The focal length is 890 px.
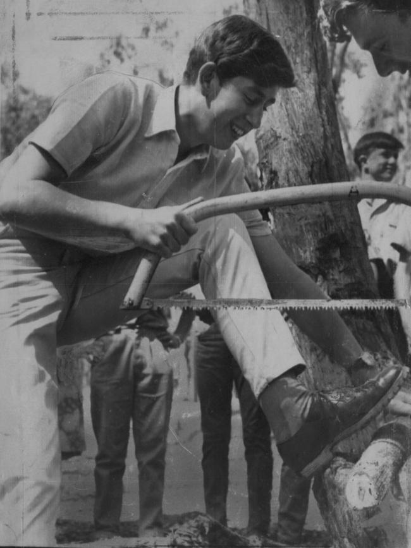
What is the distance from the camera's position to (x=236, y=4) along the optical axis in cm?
433

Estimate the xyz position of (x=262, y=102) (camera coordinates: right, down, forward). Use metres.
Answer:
(0.28, -0.83, 4.27)

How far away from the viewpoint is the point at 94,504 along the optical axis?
4.20 m

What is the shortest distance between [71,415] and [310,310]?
124 cm

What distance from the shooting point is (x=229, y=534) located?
4.21 m

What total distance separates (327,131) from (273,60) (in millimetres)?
446

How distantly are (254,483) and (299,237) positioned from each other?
1218 mm

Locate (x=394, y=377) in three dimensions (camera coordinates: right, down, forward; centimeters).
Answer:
(91, 50, 429)

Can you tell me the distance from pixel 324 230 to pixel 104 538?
1836 mm

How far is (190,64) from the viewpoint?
14.0ft

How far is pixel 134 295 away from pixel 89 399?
0.59m

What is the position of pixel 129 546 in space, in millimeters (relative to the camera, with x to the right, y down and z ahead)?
(-359, 1295, 4207)

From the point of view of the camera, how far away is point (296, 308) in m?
4.26

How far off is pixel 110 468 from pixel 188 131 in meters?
1.66

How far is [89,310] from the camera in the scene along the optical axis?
13.7 ft

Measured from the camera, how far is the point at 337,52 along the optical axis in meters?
4.37

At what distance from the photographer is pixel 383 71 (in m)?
4.38

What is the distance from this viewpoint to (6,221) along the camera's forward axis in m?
4.12
